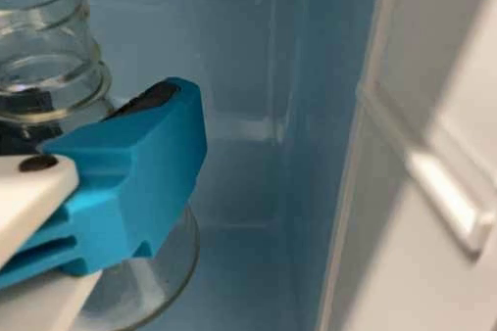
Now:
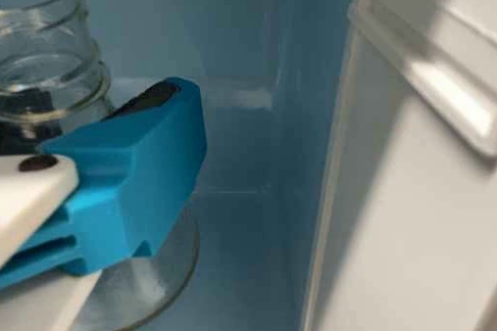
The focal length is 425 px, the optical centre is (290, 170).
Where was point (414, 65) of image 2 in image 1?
[412, 154]
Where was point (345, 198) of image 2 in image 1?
[352, 250]
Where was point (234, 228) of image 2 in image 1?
[245, 261]
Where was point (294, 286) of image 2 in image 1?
[302, 322]
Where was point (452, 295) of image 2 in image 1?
out of view
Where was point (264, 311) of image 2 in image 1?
out of view
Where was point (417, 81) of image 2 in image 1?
[414, 170]
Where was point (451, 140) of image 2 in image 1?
[442, 228]
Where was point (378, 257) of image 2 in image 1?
[382, 311]
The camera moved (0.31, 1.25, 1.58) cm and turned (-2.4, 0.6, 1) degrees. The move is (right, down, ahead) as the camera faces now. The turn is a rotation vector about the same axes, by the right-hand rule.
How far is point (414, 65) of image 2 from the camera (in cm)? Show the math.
In image 1: (412, 154)
Lens distortion: small
With the camera's turn undone = (412, 154) rotated by (2.4, -0.6, -1) degrees = (407, 134)
Parallax in y = 134 − 65 = 69 px
Pixels from centre = 134 − 170 = -36 px
Depth = (focal length × move down − pixels from centre × move ahead) ÷ parallax = (425 × 1.25 − (-36) × 1.58) ÷ 69 = (531.25 − (-56.88)) ÷ 69 = 588.13 ÷ 69 = 8.5 cm
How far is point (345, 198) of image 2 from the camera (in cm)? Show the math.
In image 1: (352, 250)
Lens distortion: small
With the camera's turn undone = (352, 250) rotated by (2.4, -0.6, -1) degrees = (348, 231)
Parallax in y = 231 − 198 = 33 px
Pixels from centre = 231 − 170 = 61 px
Depth = (focal length × move down − pixels from centre × move ahead) ÷ parallax = (425 × 1.25 − 61 × 1.58) ÷ 33 = (531.25 − 96.38) ÷ 33 = 434.87 ÷ 33 = 13.2 cm
